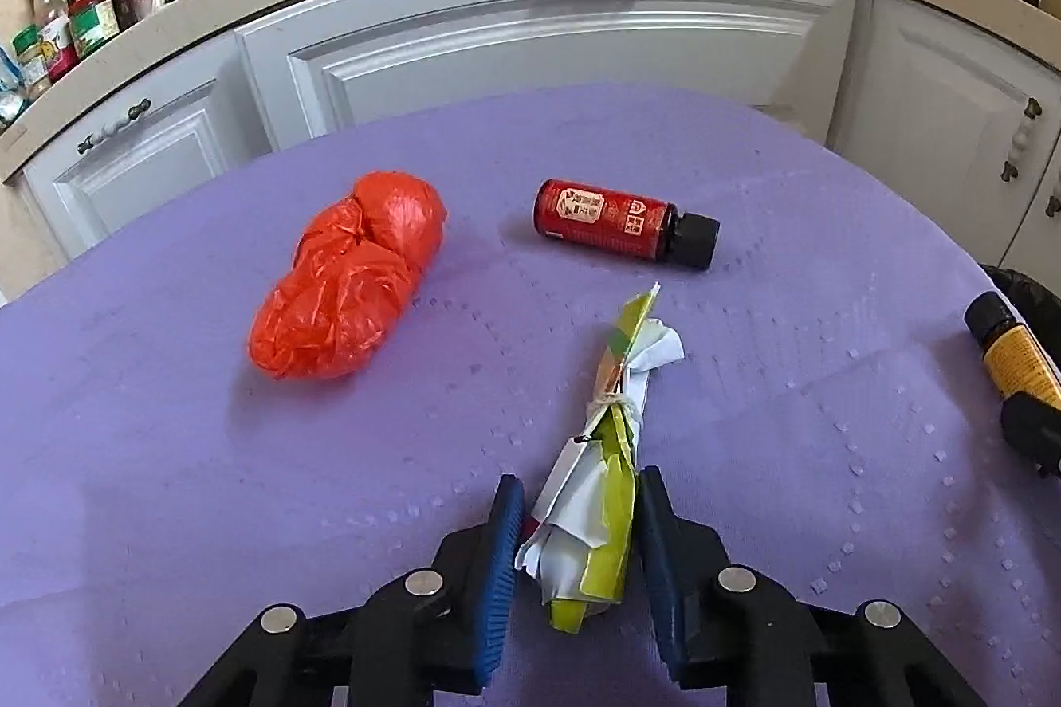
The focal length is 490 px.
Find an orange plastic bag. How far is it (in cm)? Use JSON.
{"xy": [361, 258], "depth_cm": 13.8}
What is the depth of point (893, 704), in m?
0.045
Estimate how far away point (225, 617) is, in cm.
9.9
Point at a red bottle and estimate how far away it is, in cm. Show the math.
Pixel: (622, 222)
Endpoints: (536, 203), (715, 244)
Span in the image = sqrt((715 - 536)**2 + (244 - 203)**2) = 184 px
True span ~ 7.0 cm
Depth = focal length * true span / span in the image = 490 * 7.0 / 184 = 18.6 cm
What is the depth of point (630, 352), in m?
0.135
